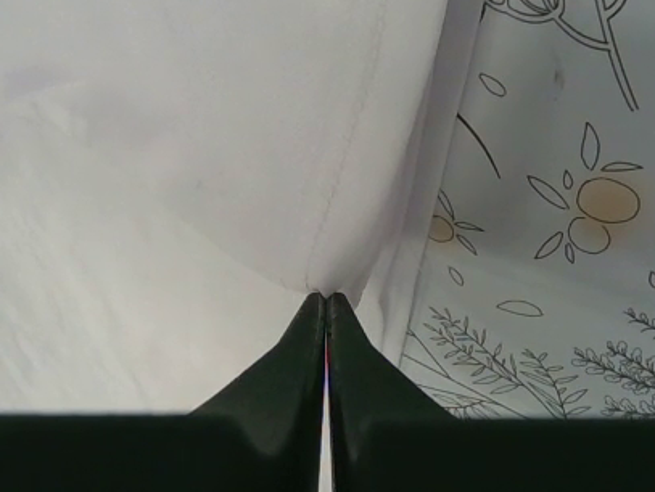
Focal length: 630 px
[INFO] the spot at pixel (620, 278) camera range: 14 cm
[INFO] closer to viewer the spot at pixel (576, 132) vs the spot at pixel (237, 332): the spot at pixel (576, 132)
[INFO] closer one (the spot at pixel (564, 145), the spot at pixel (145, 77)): the spot at pixel (564, 145)
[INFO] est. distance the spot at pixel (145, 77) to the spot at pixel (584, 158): 12 cm
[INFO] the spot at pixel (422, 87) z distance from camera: 13 cm
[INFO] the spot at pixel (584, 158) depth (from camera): 13 cm
